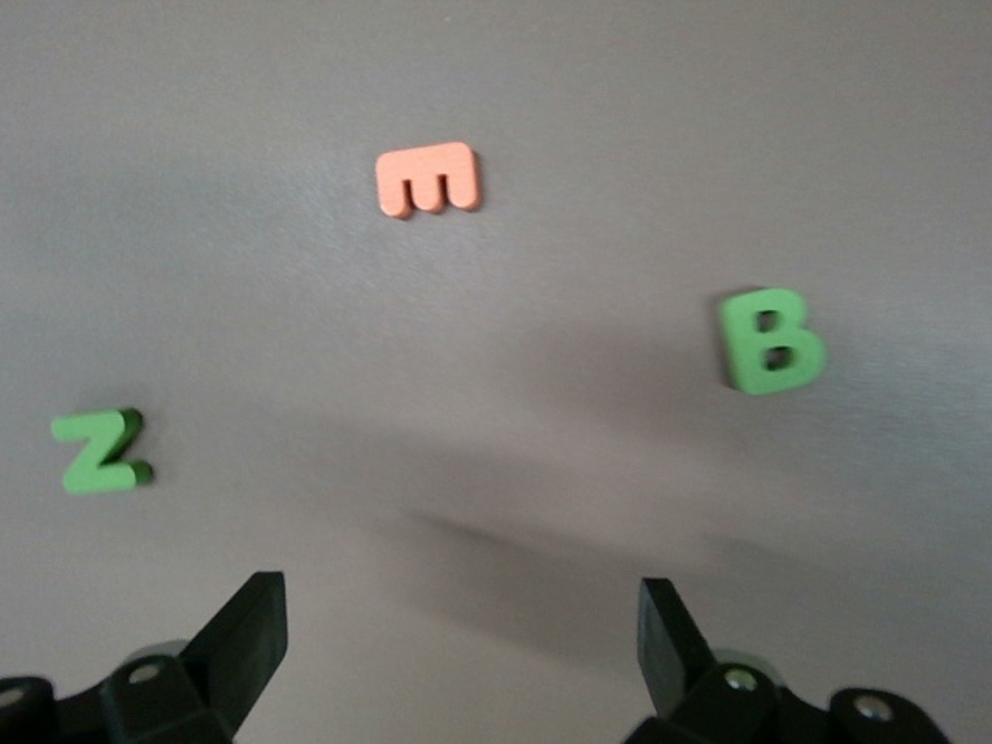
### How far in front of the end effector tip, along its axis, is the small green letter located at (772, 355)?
approx. 0.030m

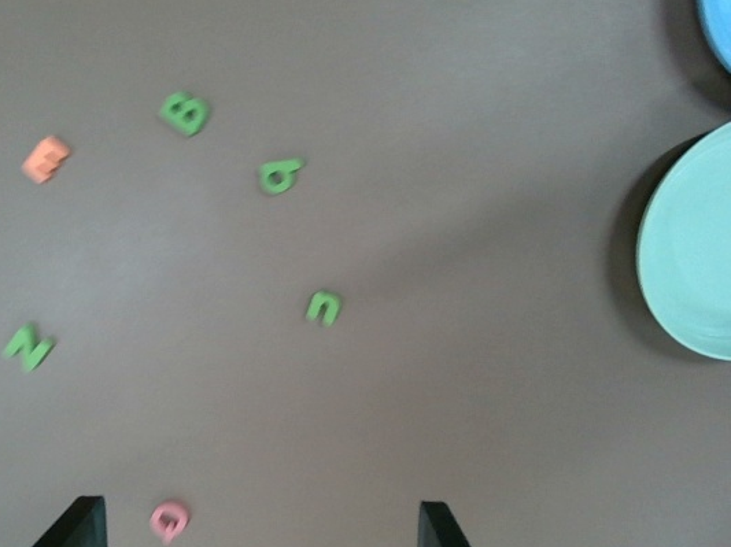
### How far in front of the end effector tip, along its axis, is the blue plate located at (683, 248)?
approx. 0.284m

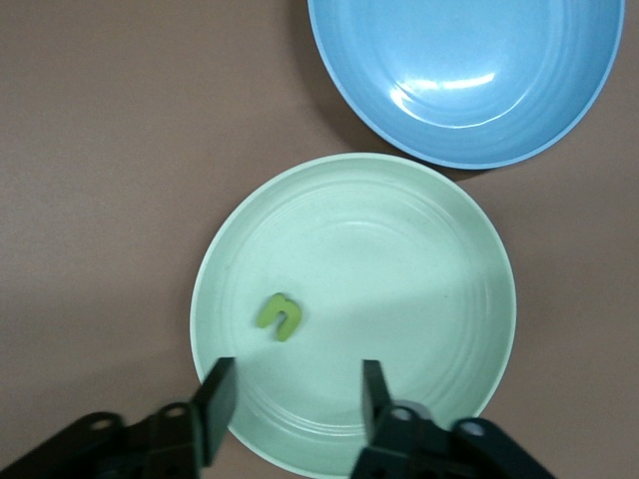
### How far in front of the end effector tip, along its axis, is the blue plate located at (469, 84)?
approx. 0.099m

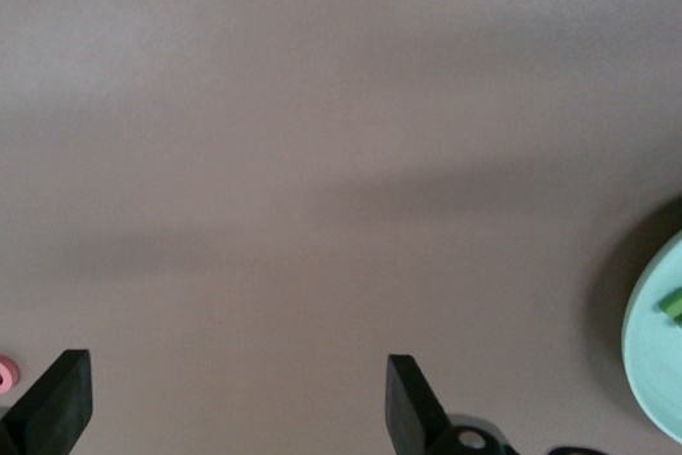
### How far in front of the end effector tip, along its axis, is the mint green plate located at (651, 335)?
approx. 0.162m

